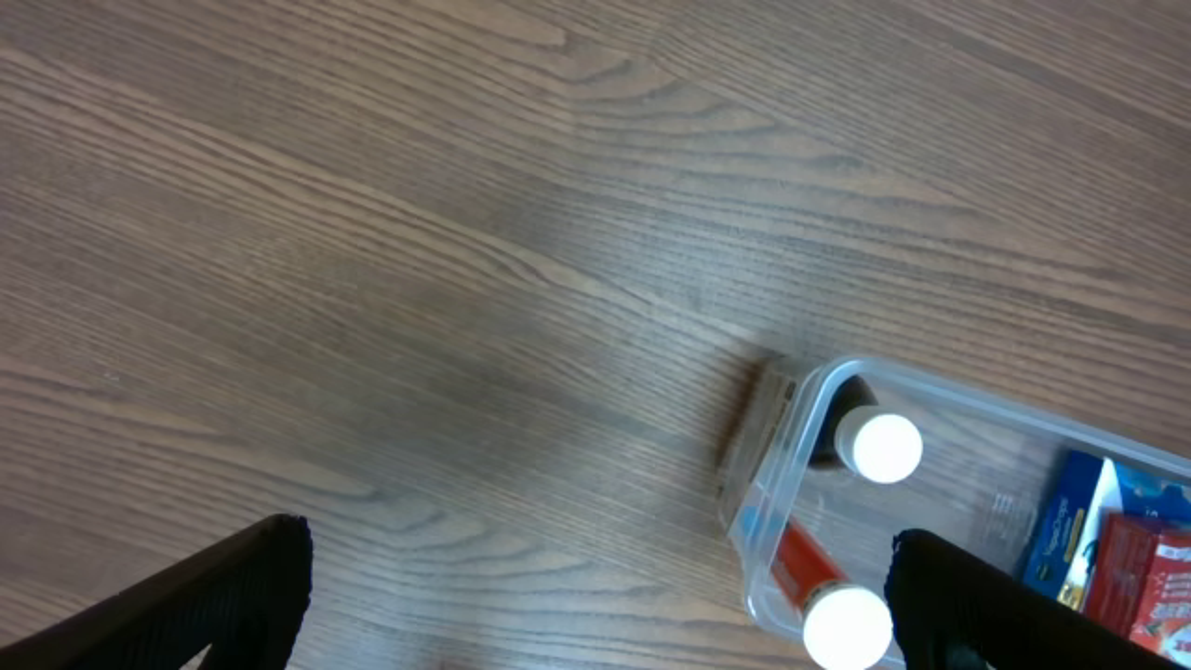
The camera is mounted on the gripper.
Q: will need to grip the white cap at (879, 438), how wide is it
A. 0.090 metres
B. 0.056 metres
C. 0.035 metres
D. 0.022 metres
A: C
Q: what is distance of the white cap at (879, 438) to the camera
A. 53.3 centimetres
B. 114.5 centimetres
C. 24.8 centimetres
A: C
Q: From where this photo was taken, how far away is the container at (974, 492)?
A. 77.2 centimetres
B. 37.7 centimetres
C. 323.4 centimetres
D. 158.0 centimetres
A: B
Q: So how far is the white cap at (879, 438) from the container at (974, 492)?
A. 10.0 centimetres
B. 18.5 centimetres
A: B
